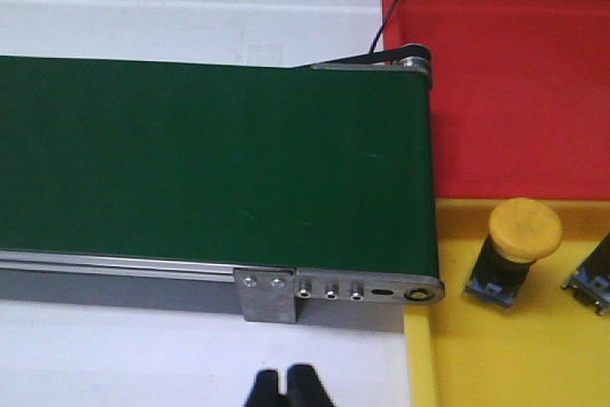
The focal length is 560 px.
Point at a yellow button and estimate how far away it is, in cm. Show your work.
Position in the image: (525, 227)
Endpoints: (490, 229), (561, 229)
Size in the image = 561 - 490 = 71 px
True size: about 3.7 cm
Distance from the camera = focal length * true size / size in the image = 560 * 3.7 / 71 = 29.2 cm
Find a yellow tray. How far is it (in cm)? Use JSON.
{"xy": [530, 396], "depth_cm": 33.1}
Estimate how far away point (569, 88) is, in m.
0.447
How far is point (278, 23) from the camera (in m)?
0.496
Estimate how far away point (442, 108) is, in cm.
44.1
